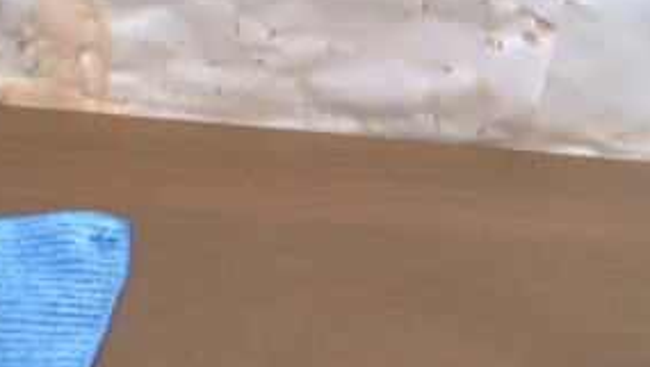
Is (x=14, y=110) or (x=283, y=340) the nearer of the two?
(x=283, y=340)

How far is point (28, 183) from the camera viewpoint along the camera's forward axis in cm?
47.9

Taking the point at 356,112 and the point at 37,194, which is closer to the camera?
the point at 37,194

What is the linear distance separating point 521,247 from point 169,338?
0.824ft

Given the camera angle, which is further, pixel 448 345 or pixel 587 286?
pixel 587 286

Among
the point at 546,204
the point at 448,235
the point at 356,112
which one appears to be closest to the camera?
the point at 448,235

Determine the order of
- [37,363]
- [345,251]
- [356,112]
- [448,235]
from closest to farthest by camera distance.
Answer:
1. [37,363]
2. [345,251]
3. [448,235]
4. [356,112]

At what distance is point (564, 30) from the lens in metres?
0.616

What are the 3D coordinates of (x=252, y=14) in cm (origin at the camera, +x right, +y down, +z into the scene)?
(-5.8, -13.1, 58.2)

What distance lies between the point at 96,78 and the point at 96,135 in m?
0.057

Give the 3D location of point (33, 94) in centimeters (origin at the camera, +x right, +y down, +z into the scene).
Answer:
(-23.6, -7.2, 58.7)

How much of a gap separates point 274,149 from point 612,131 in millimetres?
299

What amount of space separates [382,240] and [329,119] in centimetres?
17.2

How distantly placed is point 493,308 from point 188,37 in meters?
0.317

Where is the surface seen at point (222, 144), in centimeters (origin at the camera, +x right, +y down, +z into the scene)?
(-8.0, -3.0, 57.3)

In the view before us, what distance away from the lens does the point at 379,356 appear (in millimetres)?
379

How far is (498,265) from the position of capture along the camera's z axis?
47.6 cm

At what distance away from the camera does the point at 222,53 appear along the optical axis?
0.593 m

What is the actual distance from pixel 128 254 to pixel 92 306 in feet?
0.168

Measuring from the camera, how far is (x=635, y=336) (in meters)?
0.431

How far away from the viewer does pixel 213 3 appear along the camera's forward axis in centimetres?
57.6

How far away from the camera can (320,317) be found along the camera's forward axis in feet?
1.315

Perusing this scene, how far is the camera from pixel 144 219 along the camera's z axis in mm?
460
